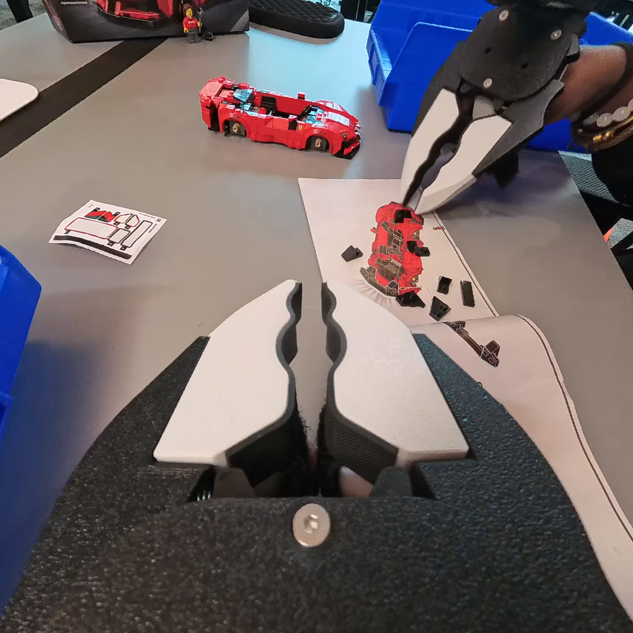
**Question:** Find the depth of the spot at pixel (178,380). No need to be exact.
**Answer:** ~3 in.

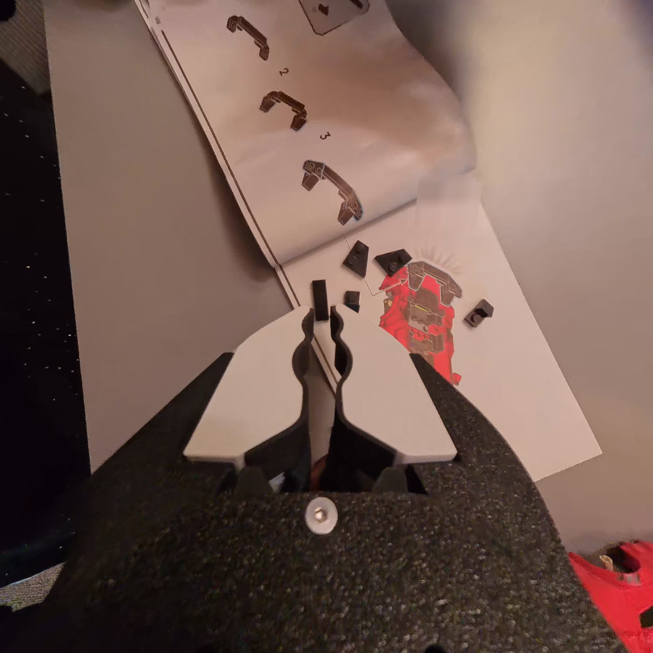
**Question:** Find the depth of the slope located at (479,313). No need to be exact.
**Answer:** ~6 in.

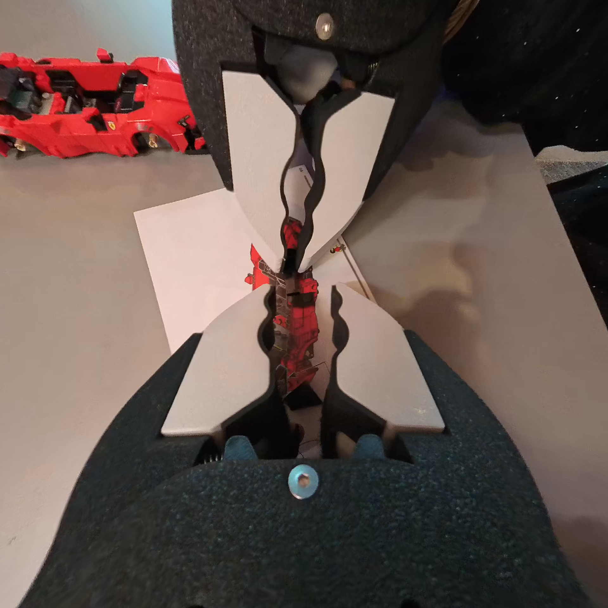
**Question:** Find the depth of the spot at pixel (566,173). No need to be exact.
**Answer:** ~44 in.

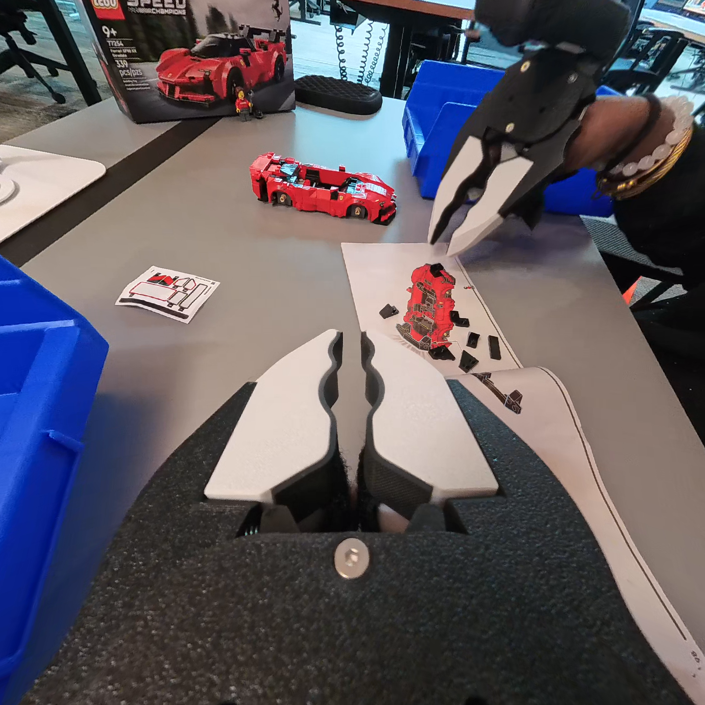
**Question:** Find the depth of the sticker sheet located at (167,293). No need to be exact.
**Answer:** ~10 in.

